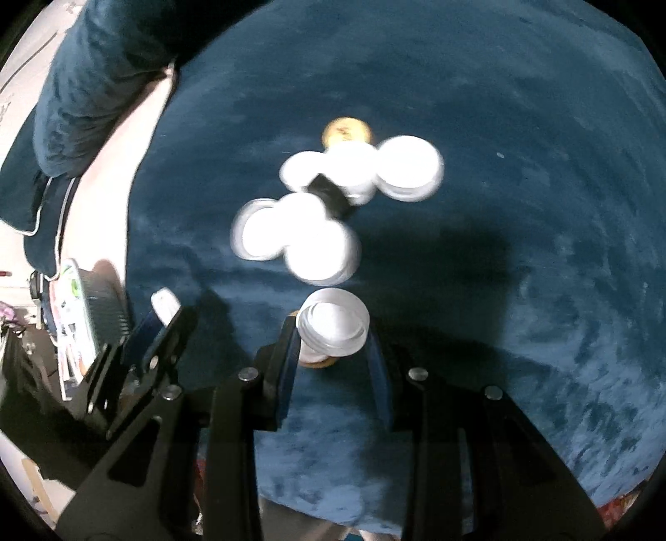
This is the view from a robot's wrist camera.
Q: Work out how far the surface at (541, 258) is from the surface at (364, 219).
A. 5.9 cm
B. 11.5 cm
A: B
Q: depth from camera for the surface at (416, 191)
A. 7.4 cm
B. 13.4 cm
C. 4.1 cm
A: B
Q: Can you tell if the surface at (316, 243) is more than 7.9 cm away from the camera?
A. No
B. Yes
A: B
Q: How do the surface at (541, 258) and the surface at (220, 390) compare, which is closer to the camera?
A. the surface at (541, 258)
B. the surface at (220, 390)
A: B
Q: Please tell me whether the surface at (272, 367) or the surface at (387, 268) is farther from the camera.
A. the surface at (272, 367)
B. the surface at (387, 268)
A: B
Q: What distance is the surface at (364, 219) from the camera at?
A. 15.5 cm
B. 30.8 cm
A: A
Q: Not the pixel distance, the real one: how far is the surface at (316, 243) from the surface at (416, 191)?
A. 3.0 cm
B. 6.3 cm
A: B
